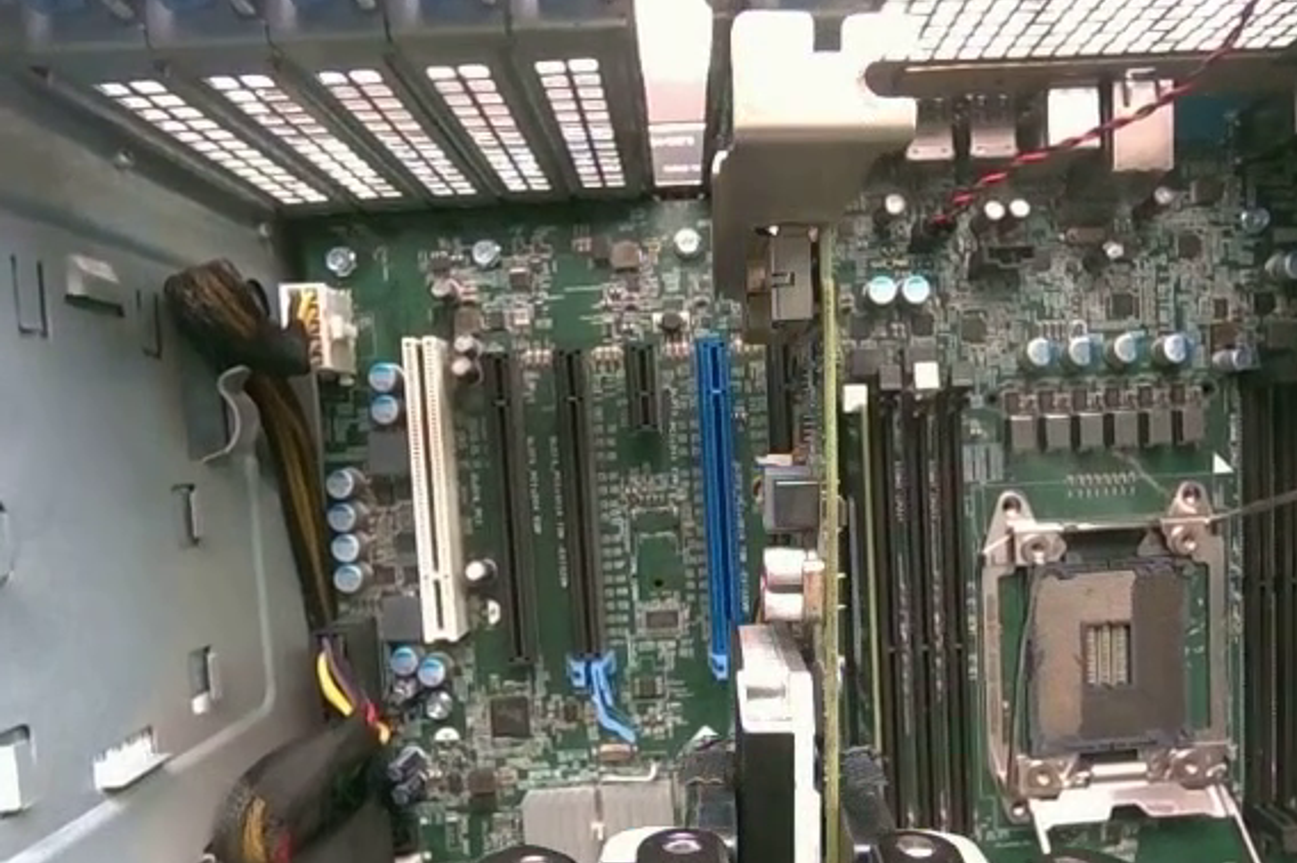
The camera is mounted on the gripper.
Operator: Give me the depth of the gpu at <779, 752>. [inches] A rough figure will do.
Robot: 5in.
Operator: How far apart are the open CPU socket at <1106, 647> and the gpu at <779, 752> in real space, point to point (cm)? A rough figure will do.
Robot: 18cm.
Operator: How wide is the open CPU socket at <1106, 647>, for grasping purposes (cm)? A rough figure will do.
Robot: 8cm.
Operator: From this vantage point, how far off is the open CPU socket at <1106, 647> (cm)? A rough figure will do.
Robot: 27cm.
